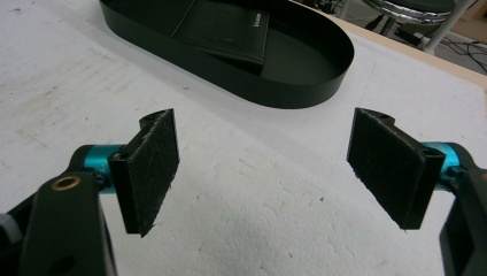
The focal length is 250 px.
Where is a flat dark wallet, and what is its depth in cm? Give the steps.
Position in the image: (230, 31)
Edges: (183, 19), (266, 39)
Size in pixels = √((266 - 183)² + (39 - 19)²) = 85 px
Physical size ≈ 9.2 cm
Depth = focal length · physical size / size in pixels = 250 · 9.2 / 85 = 27.1 cm
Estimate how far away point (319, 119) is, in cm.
22.6
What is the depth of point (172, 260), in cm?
14.0
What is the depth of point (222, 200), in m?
0.17
